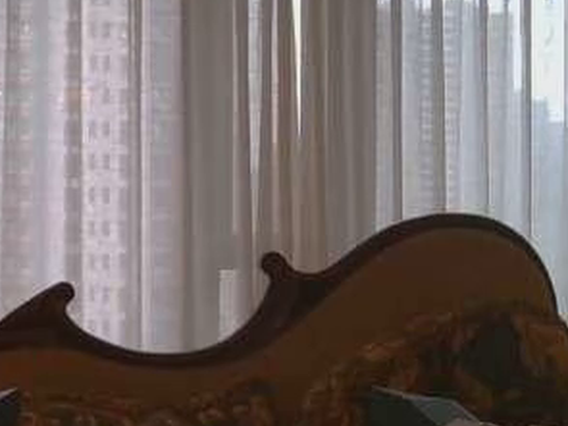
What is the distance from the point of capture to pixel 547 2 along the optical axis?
3.024 metres

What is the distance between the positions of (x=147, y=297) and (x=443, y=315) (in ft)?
3.416

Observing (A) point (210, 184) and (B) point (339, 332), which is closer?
(B) point (339, 332)

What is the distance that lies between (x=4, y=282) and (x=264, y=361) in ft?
3.207

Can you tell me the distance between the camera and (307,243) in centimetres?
272.4

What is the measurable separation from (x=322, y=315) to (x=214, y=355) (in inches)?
12.12

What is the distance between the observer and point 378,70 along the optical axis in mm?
2828

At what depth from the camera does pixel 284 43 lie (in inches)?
107.03

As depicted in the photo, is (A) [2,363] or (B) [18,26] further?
(B) [18,26]

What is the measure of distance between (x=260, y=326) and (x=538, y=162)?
1465 mm

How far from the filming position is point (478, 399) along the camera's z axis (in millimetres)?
1853

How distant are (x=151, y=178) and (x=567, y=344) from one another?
135.0cm

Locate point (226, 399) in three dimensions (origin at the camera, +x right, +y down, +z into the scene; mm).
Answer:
(-139, 441, 1784)

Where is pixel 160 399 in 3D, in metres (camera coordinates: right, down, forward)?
(-0.297, 0.449, 1.793)

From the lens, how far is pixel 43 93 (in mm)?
2453

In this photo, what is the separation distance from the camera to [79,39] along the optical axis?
98.15 inches

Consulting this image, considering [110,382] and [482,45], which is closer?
[110,382]

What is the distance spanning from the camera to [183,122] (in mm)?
2593

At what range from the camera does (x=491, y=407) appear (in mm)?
1854

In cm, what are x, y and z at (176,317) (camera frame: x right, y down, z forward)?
(-37.2, 35.6, 256.9)

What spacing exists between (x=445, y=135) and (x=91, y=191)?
51.23 inches
